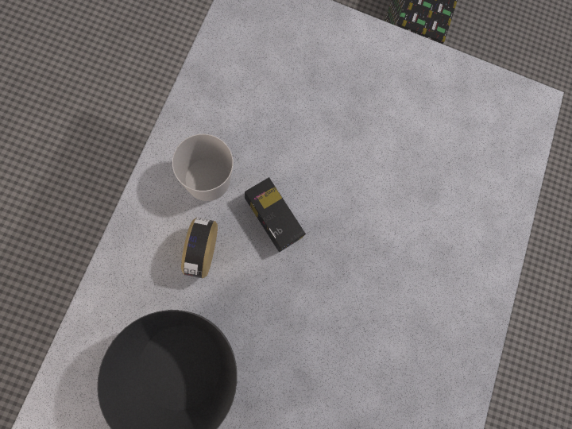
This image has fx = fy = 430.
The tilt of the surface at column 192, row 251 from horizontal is 15 degrees.
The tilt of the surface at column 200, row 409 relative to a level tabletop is 64 degrees.
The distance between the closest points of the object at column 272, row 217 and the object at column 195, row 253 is 6.1 cm.
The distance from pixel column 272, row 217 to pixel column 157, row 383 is 29.2 cm.
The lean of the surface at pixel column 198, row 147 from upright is 4 degrees.
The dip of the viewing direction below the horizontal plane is 77 degrees.
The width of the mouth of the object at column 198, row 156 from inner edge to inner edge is 8.2 cm.
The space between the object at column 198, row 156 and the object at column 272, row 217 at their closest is 2.7 cm.
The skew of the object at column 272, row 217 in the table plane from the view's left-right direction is 57 degrees.
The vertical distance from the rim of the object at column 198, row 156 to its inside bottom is 8.6 cm.
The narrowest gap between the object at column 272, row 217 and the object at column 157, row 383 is 14.3 cm.
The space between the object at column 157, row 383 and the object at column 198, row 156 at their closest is 16.2 cm.
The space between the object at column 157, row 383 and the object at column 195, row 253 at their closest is 5.1 cm.
